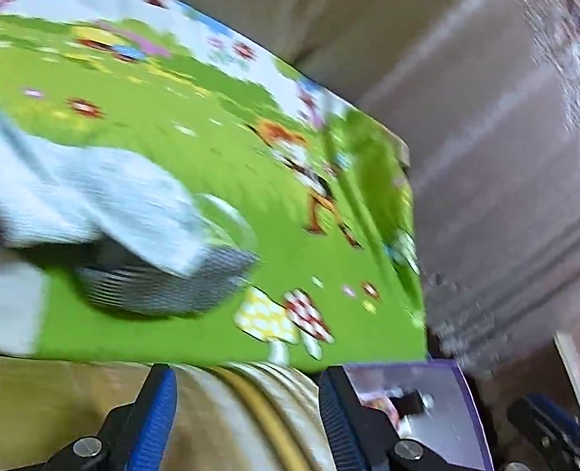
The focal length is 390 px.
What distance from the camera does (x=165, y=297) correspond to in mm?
228

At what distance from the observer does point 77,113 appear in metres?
0.330

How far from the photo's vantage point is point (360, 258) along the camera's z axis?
1.730 feet

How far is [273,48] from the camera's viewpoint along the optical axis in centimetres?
72.5

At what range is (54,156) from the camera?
8.01 inches

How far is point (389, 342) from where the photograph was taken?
1.459 ft

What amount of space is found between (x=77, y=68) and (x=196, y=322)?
0.336 metres

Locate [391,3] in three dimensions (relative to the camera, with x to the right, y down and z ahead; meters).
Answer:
(0.202, -0.438, 0.621)

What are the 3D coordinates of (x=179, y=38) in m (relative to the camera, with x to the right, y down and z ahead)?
(-0.183, -0.352, 0.601)

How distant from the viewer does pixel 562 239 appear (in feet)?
4.690

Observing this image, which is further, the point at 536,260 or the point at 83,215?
the point at 536,260

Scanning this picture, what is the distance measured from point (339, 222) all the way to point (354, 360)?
0.738ft

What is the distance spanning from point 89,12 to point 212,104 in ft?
0.897

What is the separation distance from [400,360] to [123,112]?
0.427 meters

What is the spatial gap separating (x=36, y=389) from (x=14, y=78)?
0.334 meters

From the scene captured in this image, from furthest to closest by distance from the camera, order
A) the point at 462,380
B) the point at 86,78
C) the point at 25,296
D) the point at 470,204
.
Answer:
1. the point at 470,204
2. the point at 462,380
3. the point at 86,78
4. the point at 25,296

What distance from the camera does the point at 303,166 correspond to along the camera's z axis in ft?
1.954

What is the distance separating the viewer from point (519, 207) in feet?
3.328

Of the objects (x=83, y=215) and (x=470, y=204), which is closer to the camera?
(x=83, y=215)

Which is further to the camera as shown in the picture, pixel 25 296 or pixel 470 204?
pixel 470 204

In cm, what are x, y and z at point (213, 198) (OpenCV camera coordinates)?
(-7.6, -3.8, 38.7)

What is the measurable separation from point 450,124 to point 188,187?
0.676 metres

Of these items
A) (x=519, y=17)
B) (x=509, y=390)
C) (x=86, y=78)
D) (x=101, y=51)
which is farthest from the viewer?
(x=509, y=390)
